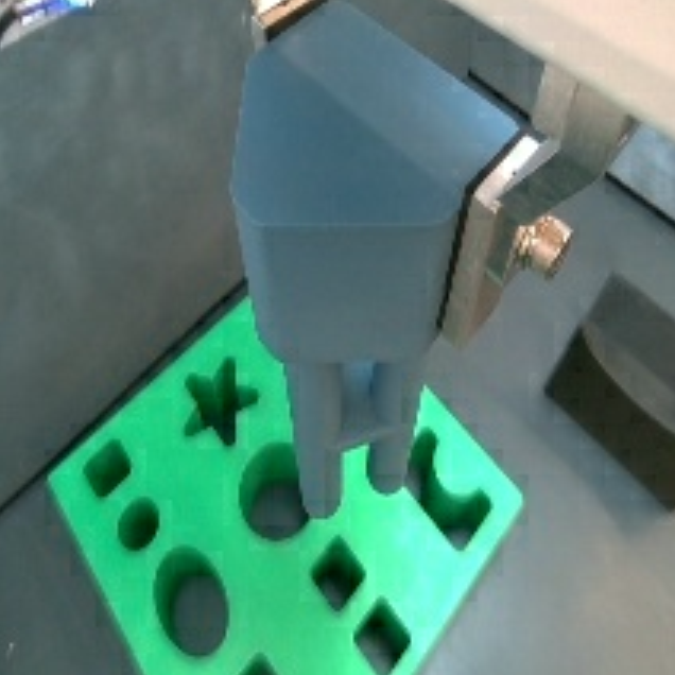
What's the depth of the green block at 167,539 in this frame in inches? Roughly is fine. Just the number. 13
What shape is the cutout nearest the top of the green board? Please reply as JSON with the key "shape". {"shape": "star"}
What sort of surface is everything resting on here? Things are resting on a plain, dark grey surface.
Distance from the green block at 167,539 to point 265,11 in inches? Roughly is fine. Just the number. 10
Estimate the distance between the camera and point 657,154. (in inches) Roughly is fine. Just the number. 21
Who's closer to the camera, point 396,93 or point 511,632? point 396,93
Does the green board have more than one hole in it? Yes, it has several.
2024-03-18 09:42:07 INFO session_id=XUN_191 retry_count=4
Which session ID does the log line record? The log line records the session ID XUN_191.
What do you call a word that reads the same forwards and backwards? A word that reads the same in both directions is called a palindrome.
